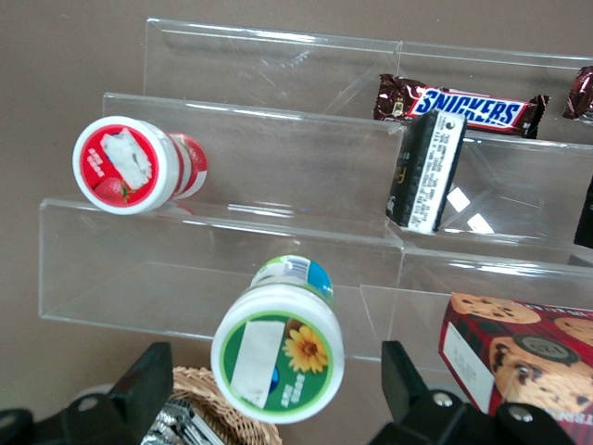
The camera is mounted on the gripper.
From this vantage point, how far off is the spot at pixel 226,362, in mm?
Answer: It's roughly 144 mm from the lens.
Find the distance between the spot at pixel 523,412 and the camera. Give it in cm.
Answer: 8.8 cm, roughly.
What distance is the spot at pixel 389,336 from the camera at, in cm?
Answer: Roughly 23.1 cm.
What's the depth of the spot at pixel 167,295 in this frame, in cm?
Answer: Roughly 23.2 cm.
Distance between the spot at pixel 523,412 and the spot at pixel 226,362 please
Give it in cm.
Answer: roughly 10.2 cm
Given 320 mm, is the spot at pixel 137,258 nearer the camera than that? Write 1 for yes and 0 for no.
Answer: 1
